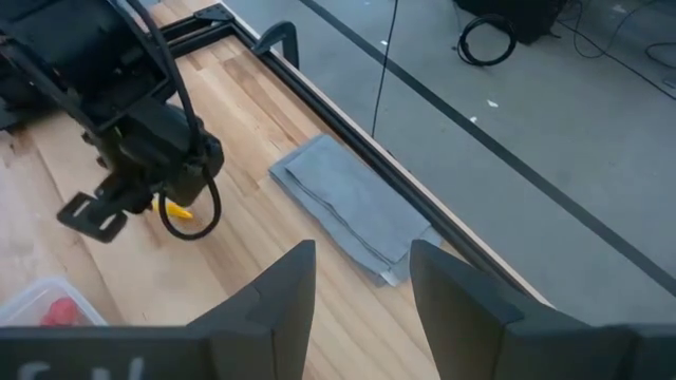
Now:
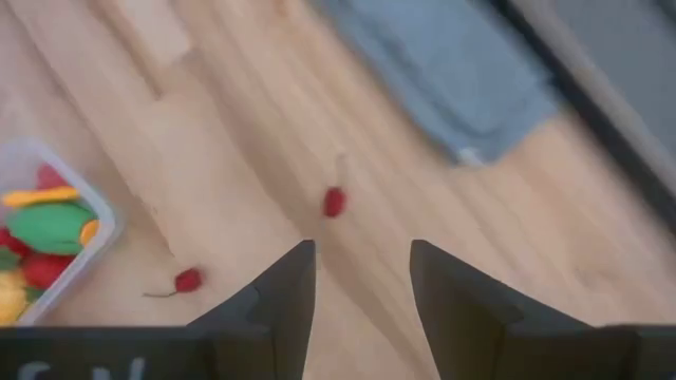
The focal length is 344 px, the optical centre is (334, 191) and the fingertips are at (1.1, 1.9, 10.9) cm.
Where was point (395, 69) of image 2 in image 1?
[334, 222]
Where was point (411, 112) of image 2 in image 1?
[348, 253]
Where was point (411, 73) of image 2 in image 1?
[345, 225]
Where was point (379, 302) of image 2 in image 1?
out of view
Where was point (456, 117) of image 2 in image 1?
[377, 251]
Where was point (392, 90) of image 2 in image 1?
[332, 236]
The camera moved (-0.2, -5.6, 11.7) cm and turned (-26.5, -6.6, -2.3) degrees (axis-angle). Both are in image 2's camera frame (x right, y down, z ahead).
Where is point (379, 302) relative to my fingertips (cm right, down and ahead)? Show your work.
Match in image 1: out of view, so can't triangulate
Depth by eye ≈ 31.9 cm
Right of the camera = (x − centre x) × depth / focal length = (379 − 334) × 31.9 / 344 = 4.2 cm
Down from the camera = (y − centre y) × depth / focal length = (302 − 191) × 31.9 / 344 = 10.3 cm
From the fingertips = (right, down, depth) − fingertips = (4.2, 10.3, 31.9) − (1.1, 1.9, 10.9) = (3.1, 8.4, 21.0) cm
Would closing now pinch that exact spot? no
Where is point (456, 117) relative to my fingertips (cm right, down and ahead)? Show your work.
Match in image 1: (377, 251)
Lens distortion: small
With the camera's turn undone = (377, 251) rotated by (26.5, 6.6, 2.3) degrees = (421, 90)
Disparity in x = 421 − 456 = -35 px
Pixels from centre = 421 − 334 = 87 px
Depth = (focal length × move right − pixels from centre × move ahead) / disparity = (344 × (-0.2) − 87 × 11.7) / (-35) = (-68.8 − 1017.9) / (-35) = -1086.7 / (-35) = 31.0 cm
Right of the camera = (x − centre x) × depth / focal length = (456 − 334) × 31.0 / 344 = 11.0 cm
Down from the camera = (y − centre y) × depth / focal length = (117 − 191) × 31.0 / 344 = -6.7 cm
From the fingertips = (right, down, depth) − fingertips = (11.0, -6.7, 31.0) − (1.1, 1.9, 10.9) = (9.9, -8.6, 20.1) cm
Would closing now pinch that exact spot? no
